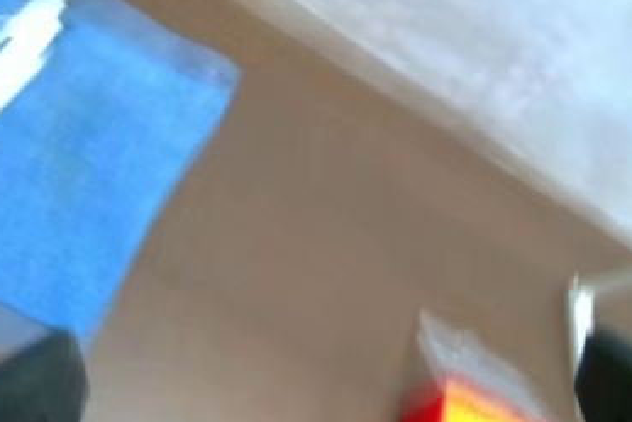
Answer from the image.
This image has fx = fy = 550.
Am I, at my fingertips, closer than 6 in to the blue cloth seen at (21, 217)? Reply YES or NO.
NO
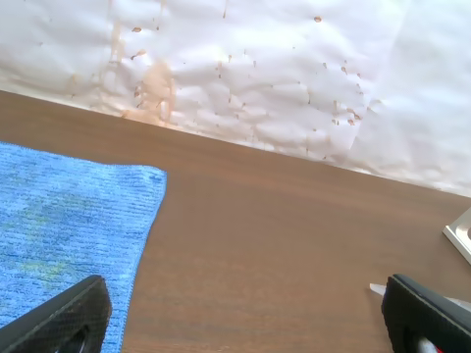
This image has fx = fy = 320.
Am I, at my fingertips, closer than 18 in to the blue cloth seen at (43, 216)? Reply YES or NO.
YES
